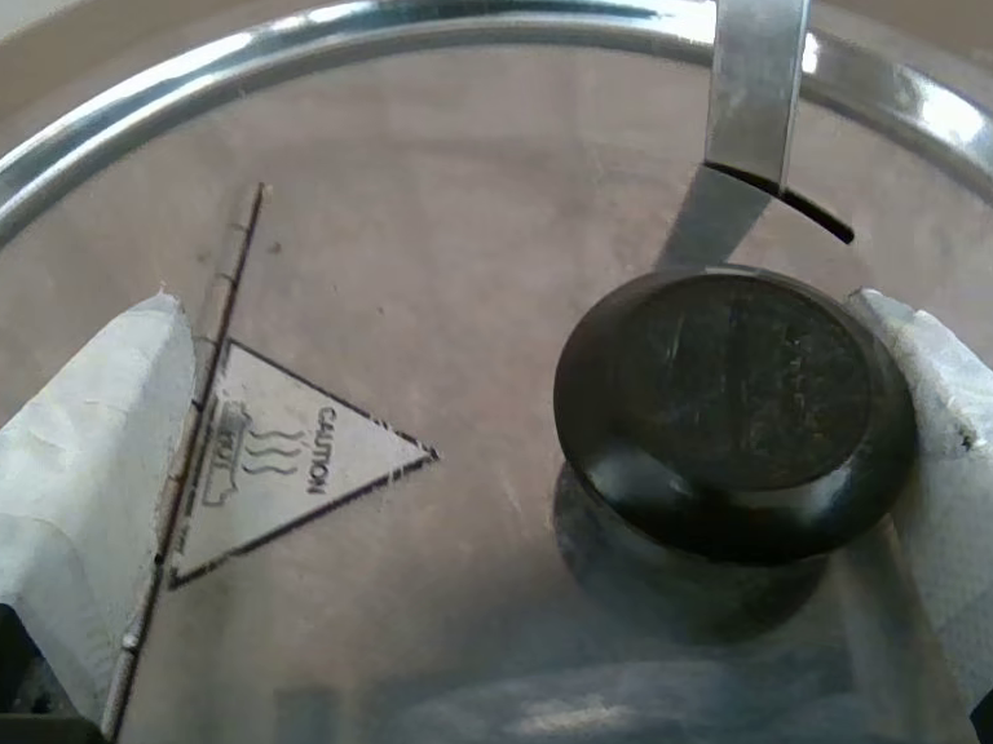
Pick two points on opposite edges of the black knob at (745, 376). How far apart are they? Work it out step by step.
Physical span ≈ 3.9 cm
Opposite edges: (693, 552), (776, 274)
Apparent span = √((776 − 693)² + (552 − 274)²) = 290 px
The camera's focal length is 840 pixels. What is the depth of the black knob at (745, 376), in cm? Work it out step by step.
Distance from the camera = focal length × physical span ÷ apparent span = 840 × 3.9 ÷ 290 = 11.3 cm
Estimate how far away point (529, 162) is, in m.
0.167
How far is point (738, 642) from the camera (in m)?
0.114
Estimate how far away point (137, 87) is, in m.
0.181
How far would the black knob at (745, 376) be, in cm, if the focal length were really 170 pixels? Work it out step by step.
Distance from the camera = focal length × physical span ÷ apparent span = 170 × 3.9 ÷ 290 = 2.3 cm
